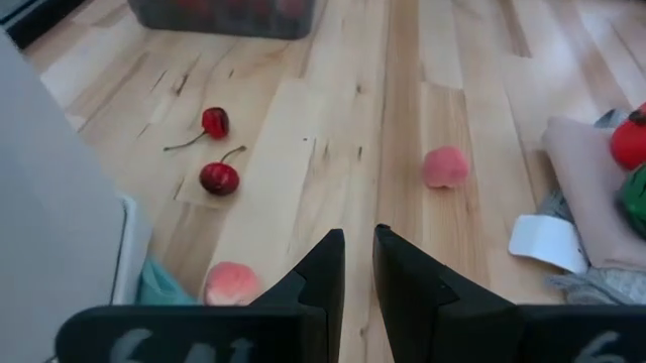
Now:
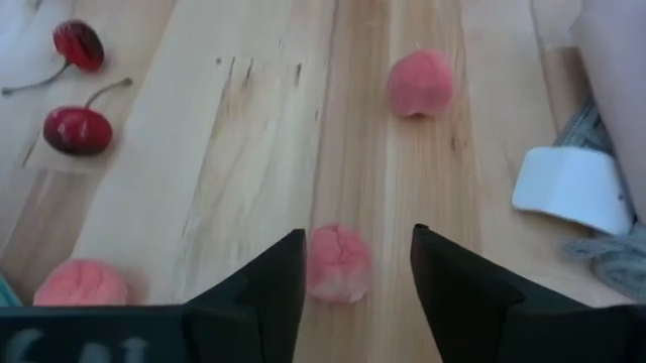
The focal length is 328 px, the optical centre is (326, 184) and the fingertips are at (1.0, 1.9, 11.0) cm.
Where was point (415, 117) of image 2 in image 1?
[441, 188]
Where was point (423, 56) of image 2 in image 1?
[449, 150]
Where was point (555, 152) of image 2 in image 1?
[535, 218]
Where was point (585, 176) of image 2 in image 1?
[556, 235]
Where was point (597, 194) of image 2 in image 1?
[564, 246]
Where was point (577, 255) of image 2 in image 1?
[554, 286]
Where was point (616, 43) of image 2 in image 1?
[569, 152]
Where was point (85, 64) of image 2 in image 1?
[219, 134]
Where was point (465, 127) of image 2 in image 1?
[475, 197]
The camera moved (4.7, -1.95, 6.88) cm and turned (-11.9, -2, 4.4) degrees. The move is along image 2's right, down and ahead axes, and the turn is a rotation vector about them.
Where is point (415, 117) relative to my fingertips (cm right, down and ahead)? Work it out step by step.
Match in image 1: (441, 188)
Lens distortion: small
Without the rotation = (441, 188) rotated by (11.9, 2, -4.4) degrees = (454, 109)
Shift in x = 454 - 415 = 39 px
Pixels from centre = 454 - 326 = 128 px
Depth = (focal length * move right - pixels from centre * move ahead) / shift = (328 * 4.7 - 128 * 6.88) / 39 = (1541.6 - 880.64) / 39 = 660.96 / 39 = 16.9 cm
Right of the camera = (x - centre x) * depth / focal length = (415 - 326) * 16.9 / 328 = 4.6 cm
Down from the camera = (y - centre y) * depth / focal length = (117 - 184) * 16.9 / 328 = -3.5 cm
From the fingertips = (right, down, depth) - fingertips = (4.6, -3.5, 16.9) - (1.0, 1.9, 11.0) = (3.6, -5.4, 5.9) cm
Would the fingertips close on that exact spot? no
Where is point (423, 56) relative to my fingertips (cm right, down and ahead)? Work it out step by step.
Match in image 1: (449, 150)
Lens distortion: small
Without the rotation = (449, 150) rotated by (11.9, 2, -4.4) degrees = (463, 67)
Shift in x = 463 - 423 = 40 px
Pixels from centre = 463 - 326 = 137 px
Depth = (focal length * move right - pixels from centre * move ahead) / shift = (328 * 4.7 - 137 * 6.88) / 40 = (1541.6 - 942.56) / 40 = 599.04 / 40 = 15.0 cm
Right of the camera = (x - centre x) * depth / focal length = (423 - 326) * 15.0 / 328 = 4.4 cm
Down from the camera = (y - centre y) * depth / focal length = (56 - 184) * 15.0 / 328 = -5.9 cm
From the fingertips = (right, down, depth) - fingertips = (4.4, -5.9, 15.0) - (1.0, 1.9, 11.0) = (3.4, -7.8, 4.0) cm
Would the fingertips close on that exact spot? no
